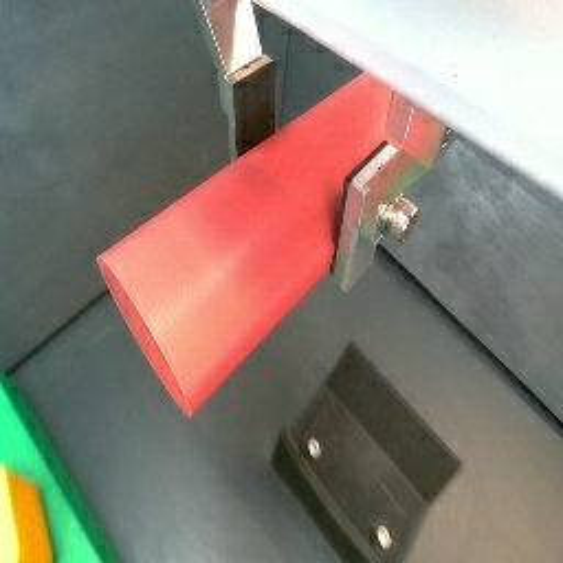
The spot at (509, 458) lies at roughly 328 millimeters from the camera.
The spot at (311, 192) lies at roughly 137 millimeters from the camera.
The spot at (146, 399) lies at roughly 319 millimeters from the camera.
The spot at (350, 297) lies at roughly 387 millimeters from the camera.
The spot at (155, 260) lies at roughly 110 millimeters from the camera.
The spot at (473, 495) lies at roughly 310 millimeters from the camera.
